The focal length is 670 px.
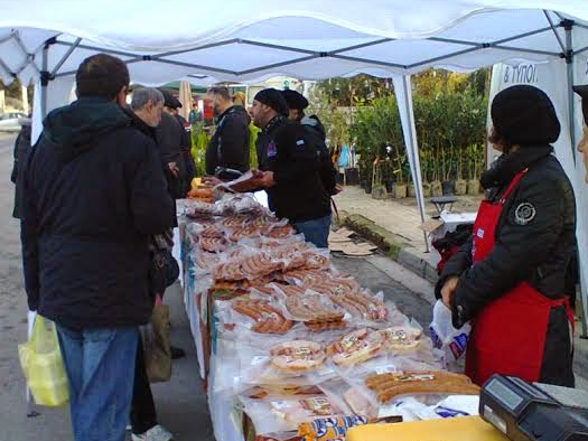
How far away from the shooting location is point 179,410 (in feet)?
14.8

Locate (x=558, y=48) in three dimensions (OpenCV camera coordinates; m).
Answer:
(2.04, -1.33, 5.17)

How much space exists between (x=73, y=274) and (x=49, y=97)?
2138mm

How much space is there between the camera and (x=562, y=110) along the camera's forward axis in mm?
5129

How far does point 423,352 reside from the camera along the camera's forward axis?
2.69 meters

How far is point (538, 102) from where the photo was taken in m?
2.70

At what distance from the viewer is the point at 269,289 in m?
3.57

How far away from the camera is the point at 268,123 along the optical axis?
5.37 meters

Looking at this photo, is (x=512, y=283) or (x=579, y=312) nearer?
(x=512, y=283)

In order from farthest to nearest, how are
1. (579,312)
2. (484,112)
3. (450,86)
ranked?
(450,86)
(484,112)
(579,312)

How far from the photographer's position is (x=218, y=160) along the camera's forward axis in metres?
7.91

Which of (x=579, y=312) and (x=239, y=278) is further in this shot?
(x=579, y=312)

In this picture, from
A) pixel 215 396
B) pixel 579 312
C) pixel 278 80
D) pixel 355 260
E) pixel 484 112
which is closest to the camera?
pixel 215 396

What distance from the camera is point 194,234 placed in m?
5.11

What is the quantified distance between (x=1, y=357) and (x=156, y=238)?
9.42ft

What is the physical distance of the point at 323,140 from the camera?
241 inches

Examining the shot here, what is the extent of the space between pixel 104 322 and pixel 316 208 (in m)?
2.84

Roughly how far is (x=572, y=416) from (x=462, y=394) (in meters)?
0.87

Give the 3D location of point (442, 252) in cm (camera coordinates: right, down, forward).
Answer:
(102, 22, 458)

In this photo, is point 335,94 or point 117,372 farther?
point 335,94

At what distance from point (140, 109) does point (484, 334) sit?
2247mm

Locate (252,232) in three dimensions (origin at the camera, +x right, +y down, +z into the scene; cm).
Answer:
(-31, 9, 501)

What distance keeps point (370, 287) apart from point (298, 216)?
2.44 meters
